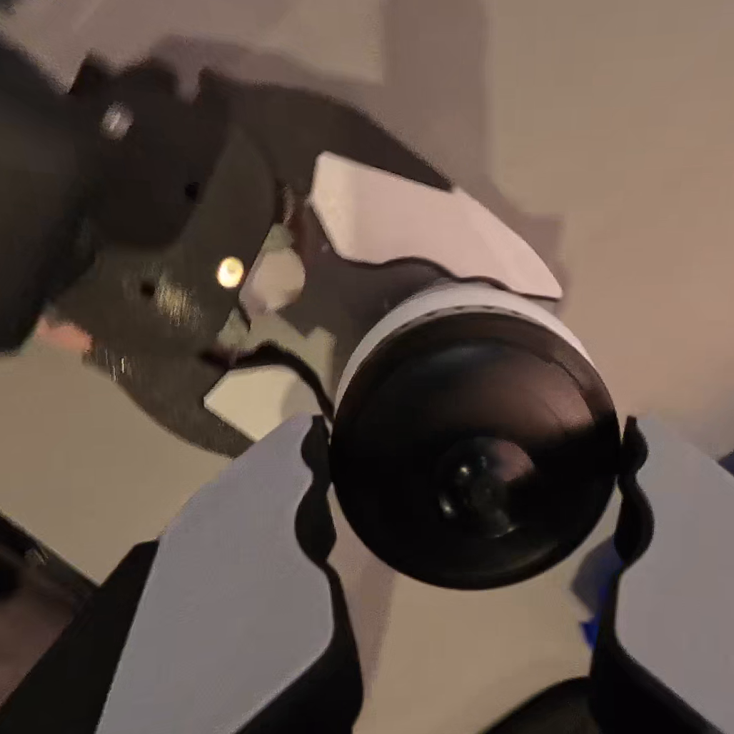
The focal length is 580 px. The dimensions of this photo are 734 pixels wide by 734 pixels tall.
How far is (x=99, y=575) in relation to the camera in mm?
386

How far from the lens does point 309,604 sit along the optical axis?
78mm

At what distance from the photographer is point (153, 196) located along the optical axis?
17.6cm

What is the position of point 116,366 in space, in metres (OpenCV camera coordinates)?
(-0.070, 0.003, 0.189)

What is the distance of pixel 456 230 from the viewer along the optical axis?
0.619ft

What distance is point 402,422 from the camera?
0.120 metres

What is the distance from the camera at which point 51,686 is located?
0.072 meters

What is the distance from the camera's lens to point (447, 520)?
0.121m

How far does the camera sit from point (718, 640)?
0.203 feet

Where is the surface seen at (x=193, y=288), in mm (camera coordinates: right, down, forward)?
(-46, -19, 182)

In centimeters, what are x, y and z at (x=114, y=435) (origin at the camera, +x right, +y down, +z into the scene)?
(-13.9, 4.6, 36.7)

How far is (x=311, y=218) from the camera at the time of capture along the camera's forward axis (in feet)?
1.046

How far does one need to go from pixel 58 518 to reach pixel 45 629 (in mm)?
164

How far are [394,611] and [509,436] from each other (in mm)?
290
